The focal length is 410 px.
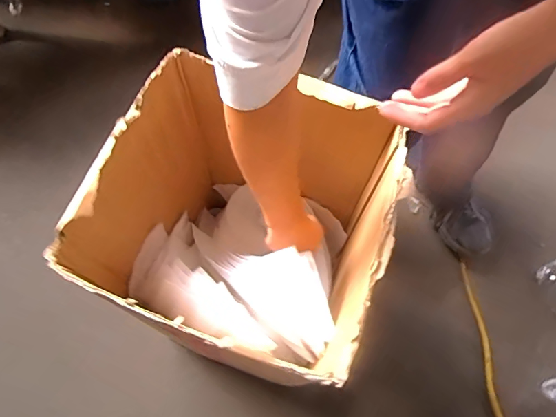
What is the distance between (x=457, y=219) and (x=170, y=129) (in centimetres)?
67.7

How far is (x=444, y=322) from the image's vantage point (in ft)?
3.101

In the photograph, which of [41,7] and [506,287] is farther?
[41,7]

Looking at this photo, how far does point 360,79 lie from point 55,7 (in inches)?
51.78

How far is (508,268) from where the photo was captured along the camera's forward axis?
94.5cm

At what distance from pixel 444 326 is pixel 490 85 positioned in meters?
0.757

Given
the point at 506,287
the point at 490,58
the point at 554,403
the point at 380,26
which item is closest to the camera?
the point at 490,58

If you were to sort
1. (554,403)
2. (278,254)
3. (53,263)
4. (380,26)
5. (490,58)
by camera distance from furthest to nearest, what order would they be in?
(554,403)
(278,254)
(380,26)
(53,263)
(490,58)

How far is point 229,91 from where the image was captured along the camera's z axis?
30.8 cm

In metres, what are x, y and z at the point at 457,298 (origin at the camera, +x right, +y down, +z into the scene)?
(0.401, 0.204, 0.960)

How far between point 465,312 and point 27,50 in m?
1.469

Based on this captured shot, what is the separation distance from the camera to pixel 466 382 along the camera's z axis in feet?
2.905

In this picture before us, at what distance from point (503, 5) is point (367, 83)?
0.523ft

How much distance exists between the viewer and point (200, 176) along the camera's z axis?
0.726 m

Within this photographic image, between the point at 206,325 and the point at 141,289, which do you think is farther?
the point at 141,289

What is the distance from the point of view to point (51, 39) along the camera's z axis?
4.351 feet

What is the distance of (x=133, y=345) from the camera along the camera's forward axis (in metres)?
0.994

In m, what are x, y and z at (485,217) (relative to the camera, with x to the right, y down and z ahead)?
(0.455, 0.021, 0.945)

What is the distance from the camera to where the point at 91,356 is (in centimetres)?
98.5

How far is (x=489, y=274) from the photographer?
92.9cm

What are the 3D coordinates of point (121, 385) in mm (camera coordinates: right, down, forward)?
(-383, 431, 980)

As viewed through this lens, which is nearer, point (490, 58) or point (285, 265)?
point (490, 58)

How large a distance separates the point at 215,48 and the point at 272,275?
34.0 cm
